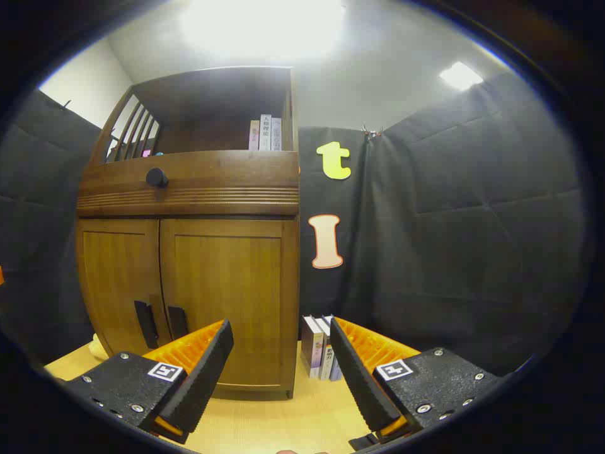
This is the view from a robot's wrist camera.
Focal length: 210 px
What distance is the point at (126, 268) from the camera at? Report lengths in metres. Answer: 0.246m from the camera.
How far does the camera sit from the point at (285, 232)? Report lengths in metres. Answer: The point at (285, 232) sits about 0.316m away.
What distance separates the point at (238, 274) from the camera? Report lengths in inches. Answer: Approximately 11.6in.
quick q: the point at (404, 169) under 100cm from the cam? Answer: Yes
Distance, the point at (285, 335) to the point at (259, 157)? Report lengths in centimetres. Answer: The distance is about 35.1cm.
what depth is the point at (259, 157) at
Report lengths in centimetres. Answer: I'd say 31.1cm.
